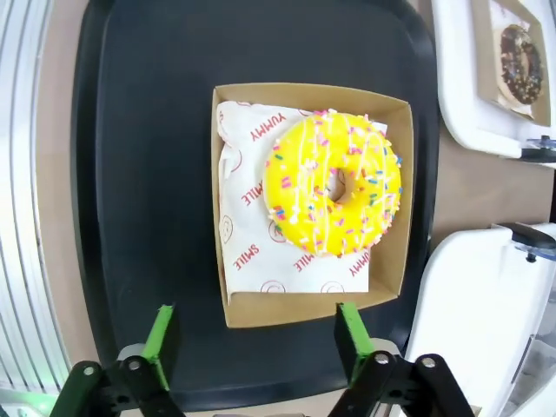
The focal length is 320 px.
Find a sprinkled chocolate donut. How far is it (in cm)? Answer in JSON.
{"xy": [522, 65], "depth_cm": 21.5}
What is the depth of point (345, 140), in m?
0.17
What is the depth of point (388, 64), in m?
0.21
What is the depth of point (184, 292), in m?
0.20
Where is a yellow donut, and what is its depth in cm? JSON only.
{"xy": [331, 141], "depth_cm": 17.2}
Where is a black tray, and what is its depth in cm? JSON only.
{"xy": [153, 56], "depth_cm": 16.6}
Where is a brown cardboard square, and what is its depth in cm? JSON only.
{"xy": [249, 308], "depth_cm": 19.6}
